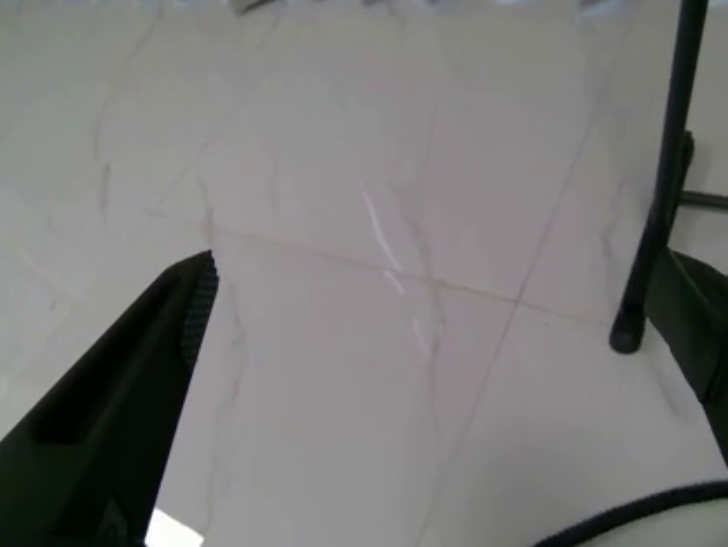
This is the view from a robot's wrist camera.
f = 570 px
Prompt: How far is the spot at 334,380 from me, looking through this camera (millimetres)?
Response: Approximately 874 millimetres.

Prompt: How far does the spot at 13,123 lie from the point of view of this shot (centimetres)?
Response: That's 161.6 centimetres.

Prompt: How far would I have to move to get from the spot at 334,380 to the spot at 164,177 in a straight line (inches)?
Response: I'd say 26.9 inches.

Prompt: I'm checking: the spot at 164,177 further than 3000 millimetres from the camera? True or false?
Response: false

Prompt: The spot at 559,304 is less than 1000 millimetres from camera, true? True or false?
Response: true

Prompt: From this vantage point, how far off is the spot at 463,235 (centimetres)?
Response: Its depth is about 95.6 centimetres.

